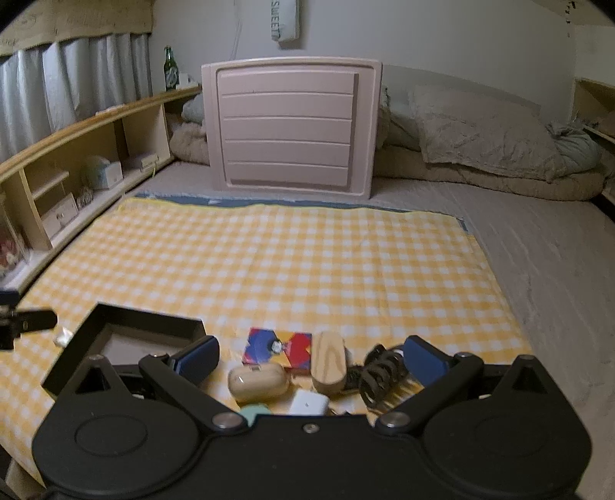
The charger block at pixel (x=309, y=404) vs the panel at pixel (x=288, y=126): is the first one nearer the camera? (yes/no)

yes

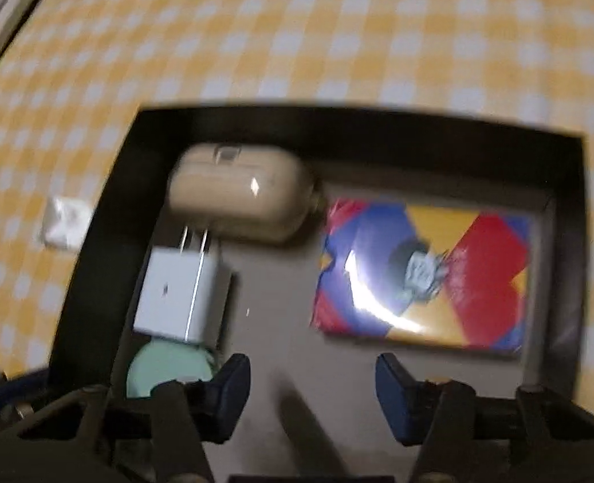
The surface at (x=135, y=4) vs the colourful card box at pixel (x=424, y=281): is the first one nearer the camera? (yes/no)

no

